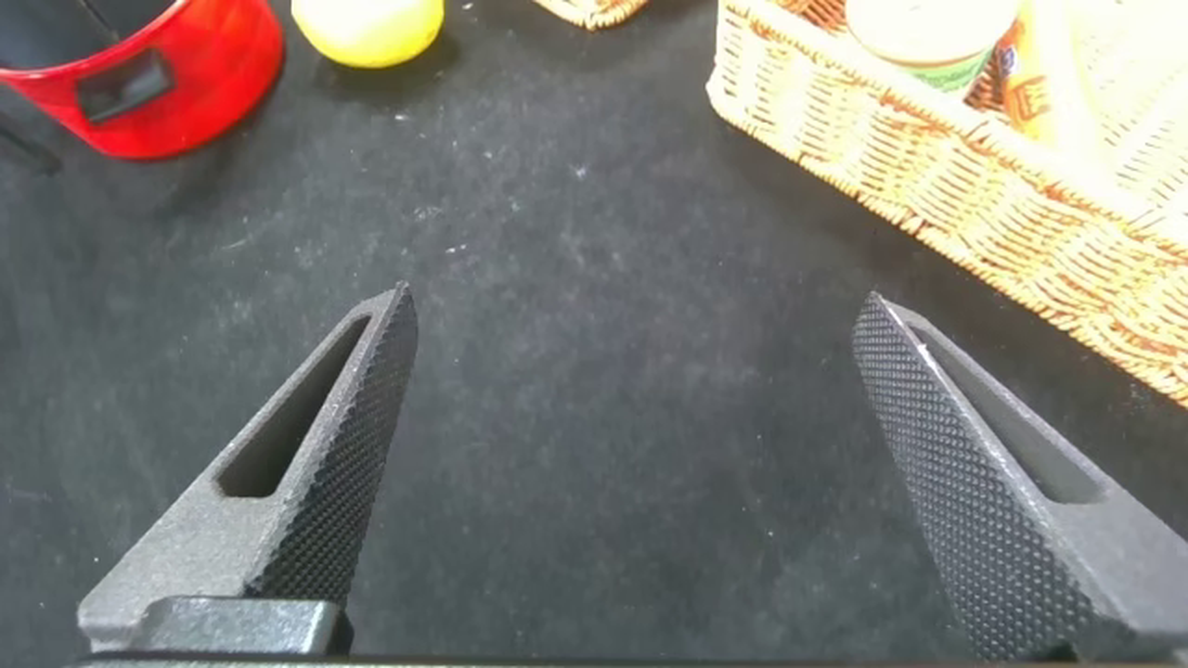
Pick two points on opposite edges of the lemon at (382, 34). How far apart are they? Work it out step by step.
Physical size ≈ 7.1 cm
Edges: (305, 34), (437, 34)
Size in the image = 437 - 305 = 132 px
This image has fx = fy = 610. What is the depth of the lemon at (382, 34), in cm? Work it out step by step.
Depth = focal length × physical size / size in the image = 610 × 7.1 / 132 = 32.8 cm
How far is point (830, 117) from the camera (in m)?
0.251
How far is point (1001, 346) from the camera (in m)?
0.236
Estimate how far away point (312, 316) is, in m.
0.295
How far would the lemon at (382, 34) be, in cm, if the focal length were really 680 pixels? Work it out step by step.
Depth = focal length × physical size / size in the image = 680 × 7.1 / 132 = 36.6 cm
